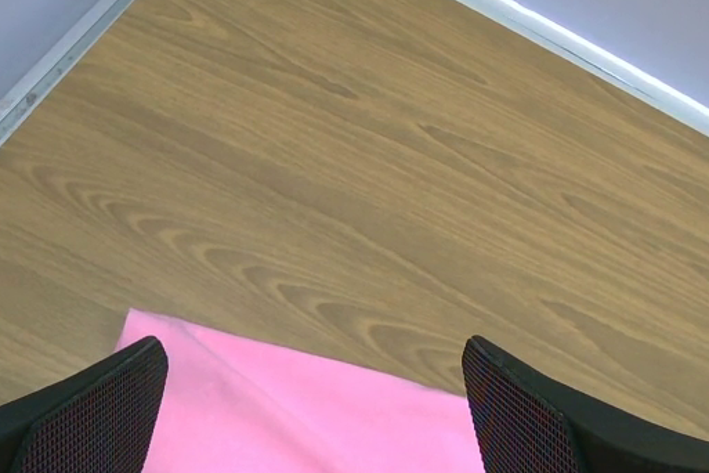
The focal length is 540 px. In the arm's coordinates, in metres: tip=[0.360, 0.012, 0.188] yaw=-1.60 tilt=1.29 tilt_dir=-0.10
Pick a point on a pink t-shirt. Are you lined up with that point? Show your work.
Pink t-shirt: at (331, 469)
Going straight down, the gripper lands at: (252, 433)
Offset right in the picture ~ 0.044 m
Offset up in the picture ~ -0.019 m
Picture right, in the arm's axes = (cos(yaw), sin(yaw)) = (cos(-1.60), sin(-1.60)) = (-0.029, -1.000)
Picture up, in the arm's axes = (-sin(yaw), cos(yaw)) = (1.000, -0.029)
Move = offset right * picture right + offset up * picture up = 0.044 * (-0.029, -1.000) + (-0.019) * (1.000, -0.029) = (-0.020, -0.043) m
Goal = tip + move = (0.360, 0.012) + (-0.020, -0.043) = (0.340, -0.031) m
Distance to move = sqrt((-0.020)**2 + (-0.043)**2) = 0.047 m
Lined up (within 0.02 m)? 0.047 >= 0.02, so no
